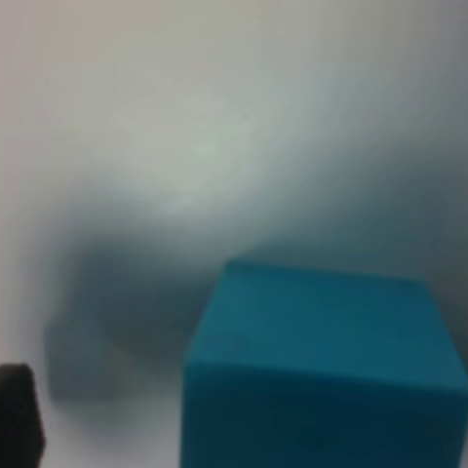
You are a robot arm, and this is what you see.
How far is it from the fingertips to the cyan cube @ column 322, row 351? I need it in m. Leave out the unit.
0.030
